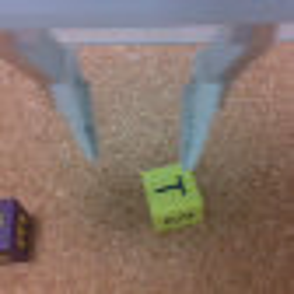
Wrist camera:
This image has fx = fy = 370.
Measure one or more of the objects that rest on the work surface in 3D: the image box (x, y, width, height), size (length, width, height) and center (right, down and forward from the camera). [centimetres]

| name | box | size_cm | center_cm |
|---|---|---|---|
| yellow-green letter cube | [144, 164, 59, 67] | [4.2, 3.7, 3.6] | [2.1, 3.8, 26.7] |

